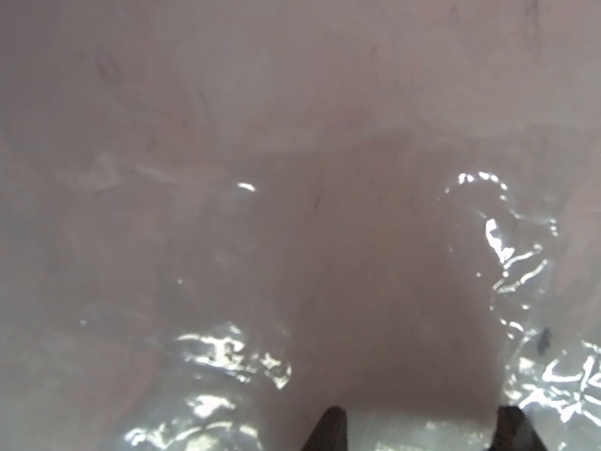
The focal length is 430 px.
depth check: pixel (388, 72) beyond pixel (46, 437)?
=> No.
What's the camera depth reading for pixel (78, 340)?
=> About 10.3 cm.
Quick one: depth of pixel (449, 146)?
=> About 8.5 cm.
